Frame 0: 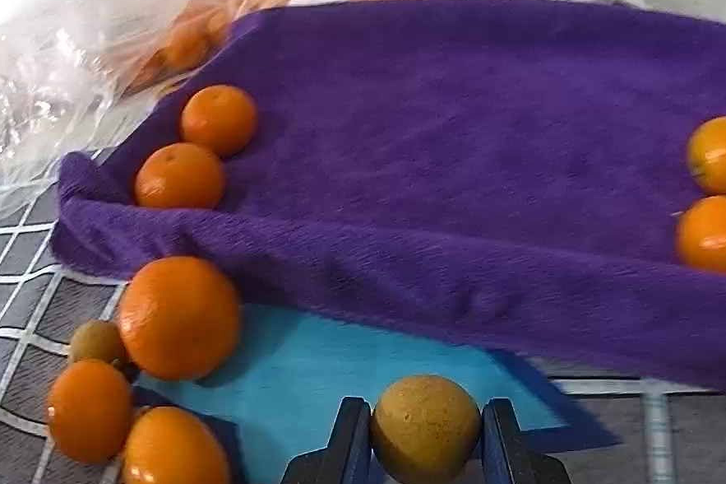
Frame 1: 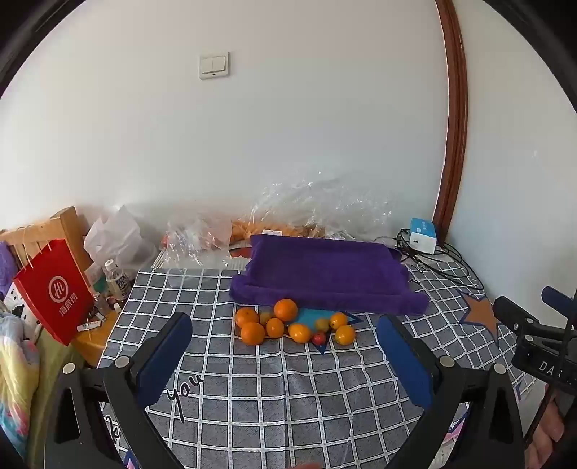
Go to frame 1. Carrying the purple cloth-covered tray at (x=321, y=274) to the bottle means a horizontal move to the left in the frame.
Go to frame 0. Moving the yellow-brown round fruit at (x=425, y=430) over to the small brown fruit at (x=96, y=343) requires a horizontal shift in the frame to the left.
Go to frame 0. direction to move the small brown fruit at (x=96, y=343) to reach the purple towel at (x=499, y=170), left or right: right
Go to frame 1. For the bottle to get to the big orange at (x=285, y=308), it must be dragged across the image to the right.
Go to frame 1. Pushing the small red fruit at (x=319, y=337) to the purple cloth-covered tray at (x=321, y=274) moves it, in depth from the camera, farther
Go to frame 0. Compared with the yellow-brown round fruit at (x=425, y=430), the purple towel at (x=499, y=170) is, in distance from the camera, farther.
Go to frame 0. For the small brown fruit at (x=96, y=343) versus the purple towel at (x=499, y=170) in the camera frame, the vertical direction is down.
